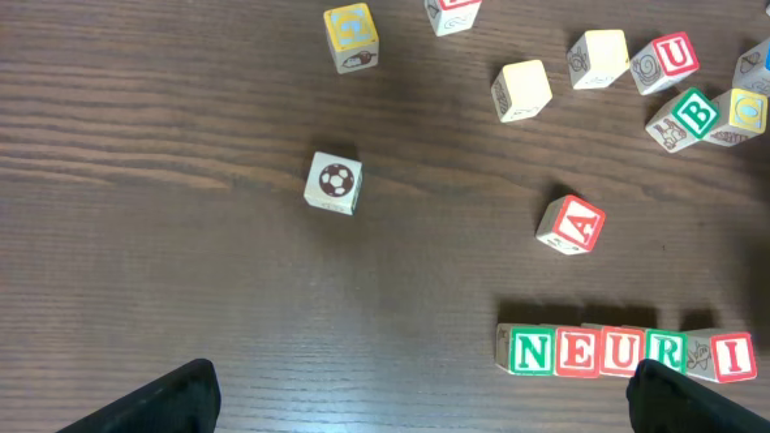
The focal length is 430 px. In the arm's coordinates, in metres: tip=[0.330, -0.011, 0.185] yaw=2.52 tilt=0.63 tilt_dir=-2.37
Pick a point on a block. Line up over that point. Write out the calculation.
Block: pixel (348, 21)
Spot straight below the gripper: (379, 331)
Error right in the image ≈ -0.028 m
Error up in the image ≈ 0.201 m
Image right, in the arm's axes = (cos(yaw), sin(yaw)) = (cos(2.52), sin(2.52)) = (-0.813, 0.582)
Image up, in the arm's axes = (-sin(yaw), cos(yaw)) = (-0.582, -0.813)
Move = error right × image right + error up × image up = -0.028 × (-0.813, 0.582) + 0.201 × (-0.582, -0.813) = (-0.094, -0.180) m
Target = tip + move = (0.330, -0.011) + (-0.094, -0.180) = (0.236, -0.191) m
Distance to move = √((-0.094)² + (-0.180)²) = 0.203 m
Lined up before the move (within 0.02 m)? 0.203 ≥ 0.02, so no
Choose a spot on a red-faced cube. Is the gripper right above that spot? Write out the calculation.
Red-faced cube: pixel (571, 223)
Spot straight below the gripper: (379, 331)
Error right in the image ≈ 0.122 m
Error up in the image ≈ 0.072 m
Image right, in the arm's axes = (cos(yaw), sin(yaw)) = (cos(2.52), sin(2.52)) = (-0.813, 0.582)
Image up, in the arm's axes = (-sin(yaw), cos(yaw)) = (-0.582, -0.813)
Move = error right × image right + error up × image up = 0.122 × (-0.813, 0.582) + 0.072 × (-0.582, -0.813) = (-0.141, 0.012) m
Target = tip + move = (0.330, -0.011) + (-0.141, 0.012) = (0.189, 0.001) m
Distance to move = √((-0.141)² + 0.012²) = 0.142 m
Lined up (within 0.02 m)? 0.142 ≥ 0.02, so no
